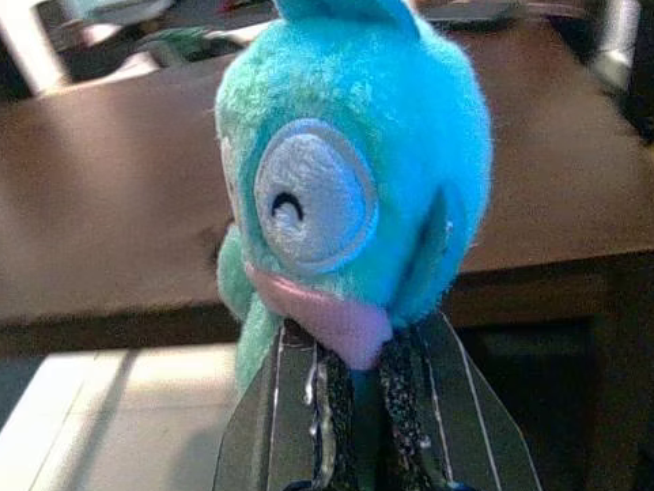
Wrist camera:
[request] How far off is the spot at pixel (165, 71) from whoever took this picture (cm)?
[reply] 92.7
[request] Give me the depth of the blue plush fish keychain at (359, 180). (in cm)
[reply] 7.5
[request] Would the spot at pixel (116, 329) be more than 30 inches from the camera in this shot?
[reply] No
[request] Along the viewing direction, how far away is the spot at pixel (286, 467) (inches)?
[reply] 2.6
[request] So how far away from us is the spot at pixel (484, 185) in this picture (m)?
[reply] 0.080
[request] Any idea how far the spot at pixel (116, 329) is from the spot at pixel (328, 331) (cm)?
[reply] 40.0
